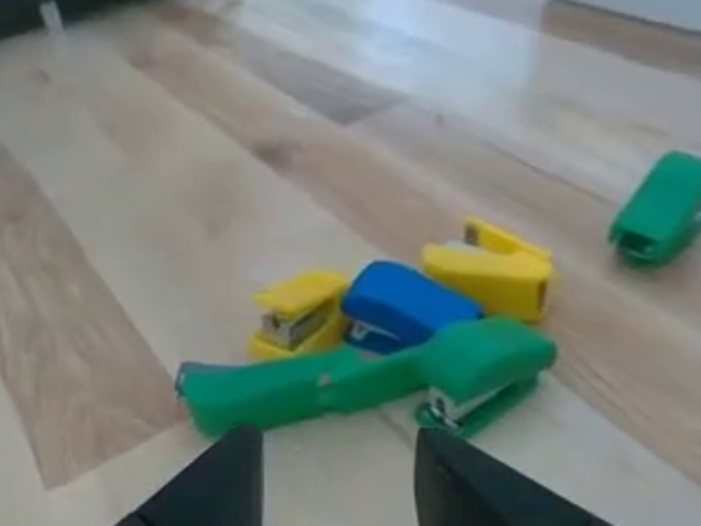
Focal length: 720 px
### I need the blue stapler near [400, 306] lined up with the gripper without moving the gripper. Should I move it left or right, as it appears in the image?
A. right
B. left
B

### Looking through the camera, how would the blue stapler near [400, 306] have to move, left/right, up/down and forward/back, to end up at the yellow stapler near [304, 319]?
A. 0.026 m left / 0.004 m down / 0.008 m forward
B. 0.026 m right / 0.004 m down / 0.008 m forward
A

